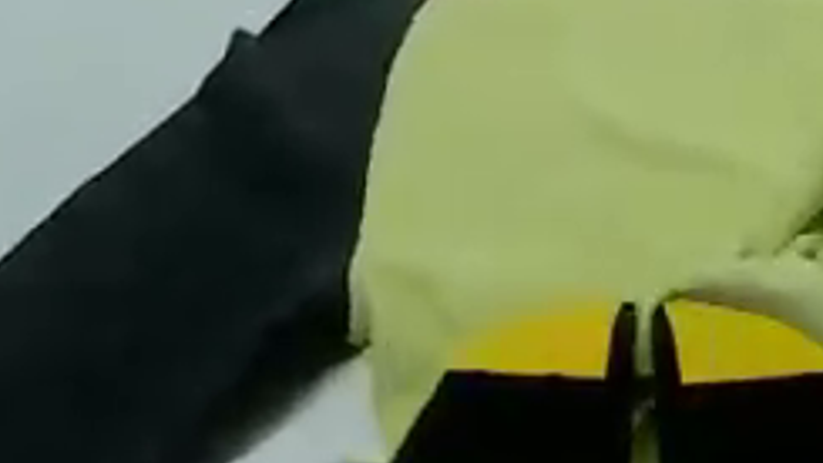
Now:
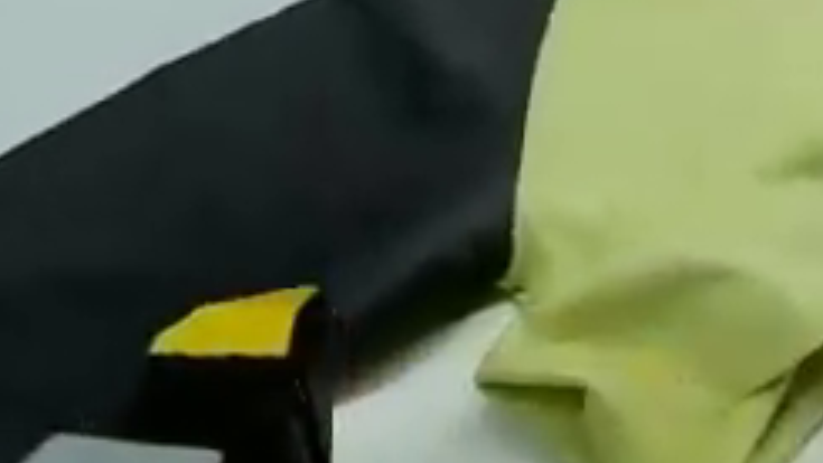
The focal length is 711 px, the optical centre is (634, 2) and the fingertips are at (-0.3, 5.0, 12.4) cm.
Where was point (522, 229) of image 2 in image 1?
[360, 289]
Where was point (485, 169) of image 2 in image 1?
[330, 238]
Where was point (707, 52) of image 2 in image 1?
[539, 88]
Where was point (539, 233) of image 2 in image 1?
[374, 290]
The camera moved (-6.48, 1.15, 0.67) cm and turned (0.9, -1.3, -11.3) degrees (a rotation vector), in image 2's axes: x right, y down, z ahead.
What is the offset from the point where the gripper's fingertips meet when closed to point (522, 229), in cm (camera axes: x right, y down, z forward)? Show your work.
Match in image 1: (360, 289)
Lens distortion: too large to triangulate
Estimated depth ≈ 18.4 cm
Right of the camera ≈ -3.0 cm
Down from the camera ≈ 6.2 cm
From the fingertips = (right, down, depth) − fingertips = (-3.0, 6.2, 18.4) − (-0.3, 5.0, 12.4) = (-2.7, 1.2, 6.0) cm
Would the fingertips close on that exact spot? no
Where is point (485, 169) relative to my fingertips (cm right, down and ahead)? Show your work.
Match in image 1: (330, 238)
Lens distortion: too large to triangulate
Estimated depth ≈ 20.2 cm
Right of the camera ≈ -4.4 cm
Down from the camera ≈ 4.9 cm
From the fingertips = (right, down, depth) − fingertips = (-4.4, 4.9, 20.2) − (-0.3, 5.0, 12.4) = (-4.1, -0.1, 7.8) cm
Would the fingertips close on that exact spot? no
